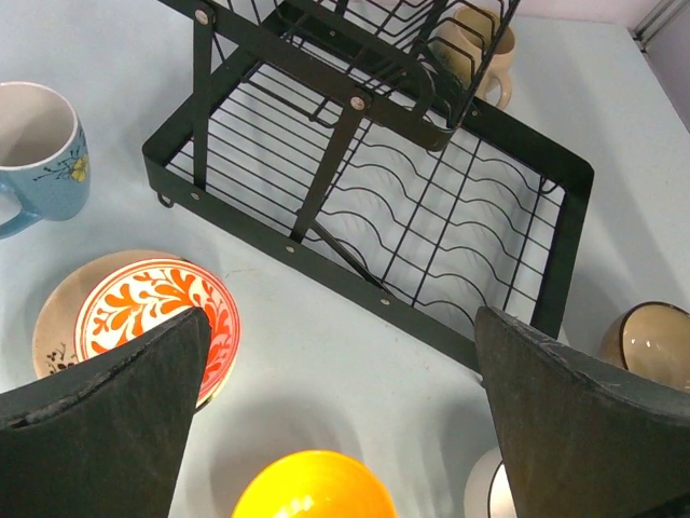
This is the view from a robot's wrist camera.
The gripper backs away from the red-patterned bowl at (159, 286) by moving to the right.
Best lateral move for the gripper to clear the blue mug: right.
In image terms, the vertical direction the red-patterned bowl at (159, 286) must move to reach the blue mug is up.
